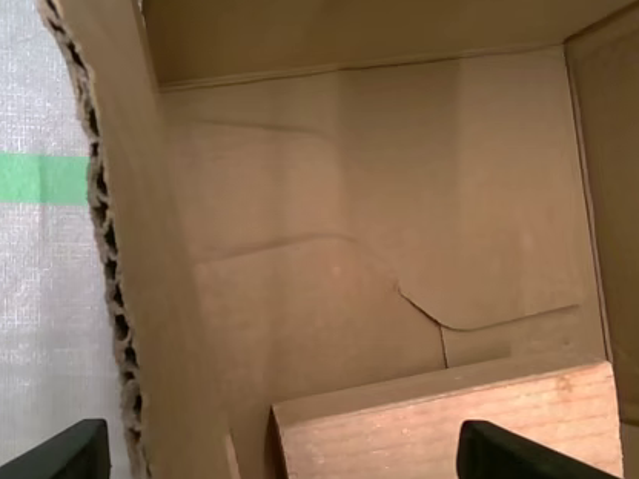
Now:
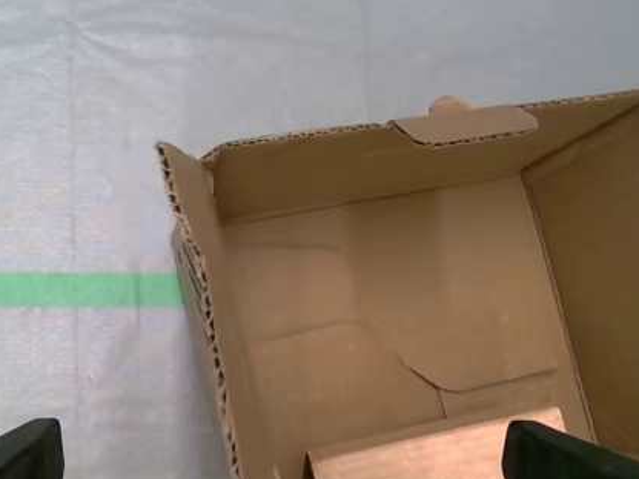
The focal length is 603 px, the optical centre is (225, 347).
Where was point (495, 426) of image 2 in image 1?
[522, 383]
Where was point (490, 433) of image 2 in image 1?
[516, 393]
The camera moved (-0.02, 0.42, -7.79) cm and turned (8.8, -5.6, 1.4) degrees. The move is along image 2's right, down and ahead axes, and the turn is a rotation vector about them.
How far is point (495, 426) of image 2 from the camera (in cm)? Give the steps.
Match in image 1: (522, 383)
Lens distortion: small
Corrected for the turn = (522, 383) rotated by (-8.8, 5.6, -1.4) degrees = (609, 474)
Parallax in x = 609 - 495 = 114 px
Pixels from centre = 609 - 225 = 384 px
Depth = (focal length * move right - pixels from centre * move ahead) / parallax = (603 * (-0.02) - 384 * (-7.79)) / 114 = (-12.06 - (-2991.36)) / 114 = 2979.3 / 114 = 26.1 cm
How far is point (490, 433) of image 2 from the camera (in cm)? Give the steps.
Match in image 1: (516, 393)
Lens distortion: small
Corrected for the turn = (516, 393) rotated by (-8.8, 5.6, -1.4) degrees = (603, 485)
Parallax in x = 603 - 490 = 113 px
Pixels from centre = 603 - 225 = 378 px
Depth = (focal length * move right - pixels from centre * move ahead) / parallax = (603 * (-0.02) - 378 * (-7.79)) / 113 = (-12.06 - (-2944.62)) / 113 = 2932.56 / 113 = 26.0 cm
